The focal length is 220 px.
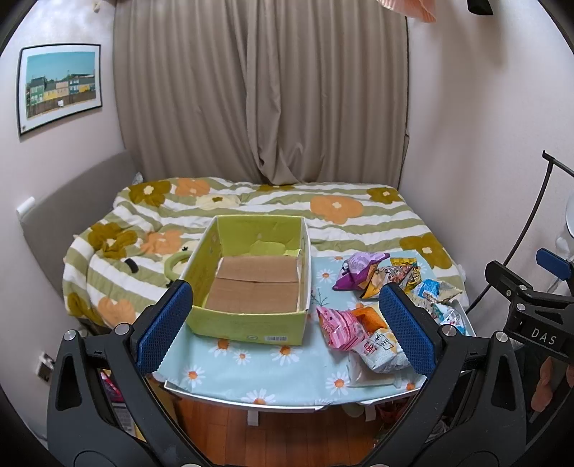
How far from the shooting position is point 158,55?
42.65 inches

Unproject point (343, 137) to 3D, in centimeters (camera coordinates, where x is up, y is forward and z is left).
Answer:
(62.4, 153.5, -44.2)

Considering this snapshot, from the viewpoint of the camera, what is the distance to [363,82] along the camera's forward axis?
128.2 centimetres

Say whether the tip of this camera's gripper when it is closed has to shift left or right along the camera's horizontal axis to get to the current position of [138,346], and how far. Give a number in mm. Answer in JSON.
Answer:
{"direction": "left", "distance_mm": 58}

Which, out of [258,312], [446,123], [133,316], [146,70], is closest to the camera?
[258,312]

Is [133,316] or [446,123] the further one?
[446,123]

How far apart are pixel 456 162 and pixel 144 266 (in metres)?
1.71

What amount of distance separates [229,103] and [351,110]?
869mm

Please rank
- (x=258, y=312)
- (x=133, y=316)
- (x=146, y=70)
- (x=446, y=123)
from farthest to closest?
(x=146, y=70), (x=446, y=123), (x=133, y=316), (x=258, y=312)

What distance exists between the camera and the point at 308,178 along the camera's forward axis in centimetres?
165.7

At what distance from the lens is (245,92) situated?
1.32 metres

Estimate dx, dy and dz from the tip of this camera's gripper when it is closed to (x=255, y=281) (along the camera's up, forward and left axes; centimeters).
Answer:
(-13.0, 45.2, 7.9)

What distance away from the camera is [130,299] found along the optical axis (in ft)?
2.43

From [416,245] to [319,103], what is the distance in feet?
3.61

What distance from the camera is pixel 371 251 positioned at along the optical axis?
1.00 m

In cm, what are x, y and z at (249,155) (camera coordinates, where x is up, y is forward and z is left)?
(47.3, 152.3, 25.1)

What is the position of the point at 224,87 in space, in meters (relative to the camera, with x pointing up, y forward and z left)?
(0.922, 1.289, 0.419)

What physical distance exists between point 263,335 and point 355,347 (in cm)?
18.6

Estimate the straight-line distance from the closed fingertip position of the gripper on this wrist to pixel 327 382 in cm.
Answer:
37.8

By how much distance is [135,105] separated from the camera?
125.4cm

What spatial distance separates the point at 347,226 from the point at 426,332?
1144 mm

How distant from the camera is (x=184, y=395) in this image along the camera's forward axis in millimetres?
312

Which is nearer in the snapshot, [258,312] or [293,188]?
[258,312]

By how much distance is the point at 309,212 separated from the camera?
127.5 cm

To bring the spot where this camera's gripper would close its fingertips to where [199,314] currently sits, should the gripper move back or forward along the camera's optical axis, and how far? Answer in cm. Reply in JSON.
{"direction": "forward", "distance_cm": 24.0}

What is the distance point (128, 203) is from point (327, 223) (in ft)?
3.96

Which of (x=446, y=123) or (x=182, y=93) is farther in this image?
(x=182, y=93)
